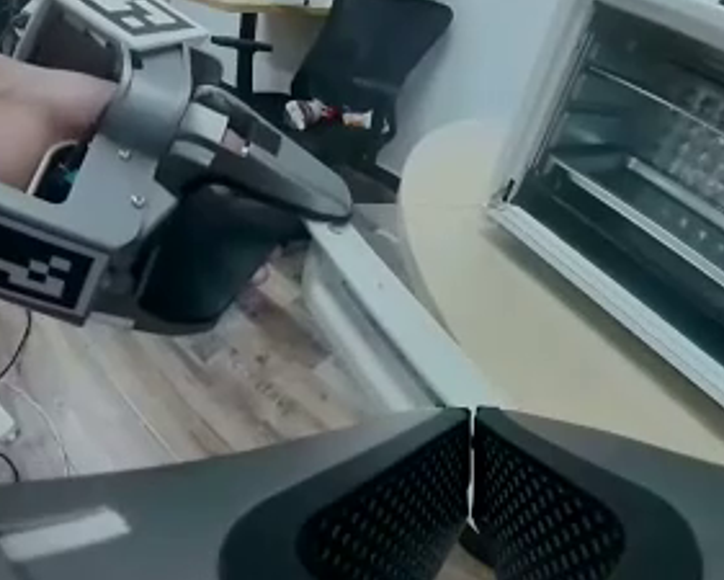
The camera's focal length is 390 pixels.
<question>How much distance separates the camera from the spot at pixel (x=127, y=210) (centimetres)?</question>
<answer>13.8</answer>
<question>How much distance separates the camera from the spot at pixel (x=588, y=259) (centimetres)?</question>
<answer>31.6</answer>
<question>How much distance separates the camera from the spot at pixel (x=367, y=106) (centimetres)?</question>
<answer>130.6</answer>
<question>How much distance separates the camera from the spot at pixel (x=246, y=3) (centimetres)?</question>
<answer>119.9</answer>
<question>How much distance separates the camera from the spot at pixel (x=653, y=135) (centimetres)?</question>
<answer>37.6</answer>
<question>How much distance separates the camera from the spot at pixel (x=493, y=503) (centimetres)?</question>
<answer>9.6</answer>
